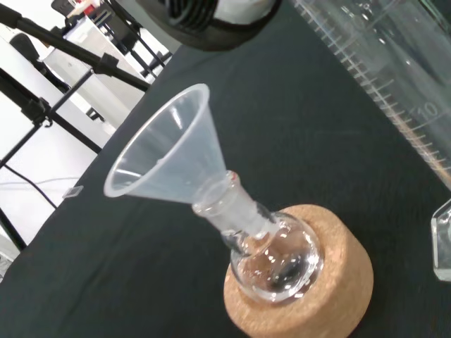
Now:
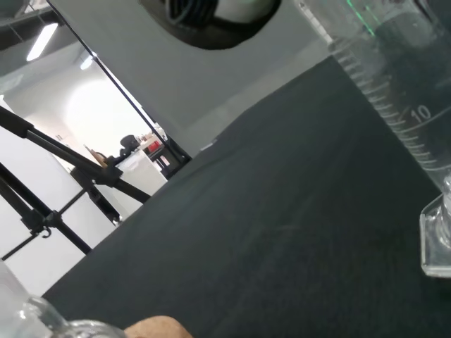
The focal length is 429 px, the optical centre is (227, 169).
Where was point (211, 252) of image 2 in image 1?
[277, 149]
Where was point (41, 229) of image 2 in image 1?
[42, 120]
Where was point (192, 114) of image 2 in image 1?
out of view
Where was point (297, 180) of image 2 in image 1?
[342, 87]
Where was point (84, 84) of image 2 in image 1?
out of view
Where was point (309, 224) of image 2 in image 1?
[372, 130]
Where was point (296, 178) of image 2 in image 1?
[340, 85]
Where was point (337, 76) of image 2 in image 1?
out of view
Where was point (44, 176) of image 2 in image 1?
out of view
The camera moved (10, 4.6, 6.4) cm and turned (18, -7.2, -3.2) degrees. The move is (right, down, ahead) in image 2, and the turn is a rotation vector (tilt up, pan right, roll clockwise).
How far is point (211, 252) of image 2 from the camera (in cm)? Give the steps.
Match in image 1: (277, 149)
Lens distortion: small
Without the rotation = (277, 149) rotated by (-18, 7.2, 3.2) degrees = (333, 293)
Parallax in x = 333 - 211 = 122 px
Pixels from centre = 333 - 227 = 106 px
Depth = (focal length * move right - pixels from centre * move ahead) / parallax = (429 * 10 - 106 * 6.4) / 122 = (4290 - 678.4) / 122 = 3611.6 / 122 = 29.6 cm
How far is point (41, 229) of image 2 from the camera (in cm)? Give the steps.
Match in image 1: (42, 120)
Lens distortion: small
Without the rotation = (42, 120) rotated by (-18, 7.2, 3.2) degrees = (101, 247)
Parallax in x = 101 - 41 = 60 px
Pixels from centre = 101 - 227 = -126 px
Depth = (focal length * move right - pixels from centre * move ahead) / parallax = (429 * 10 - (-126) * 6.4) / 60 = (4290 - (-806.4)) / 60 = 5096.4 / 60 = 84.9 cm
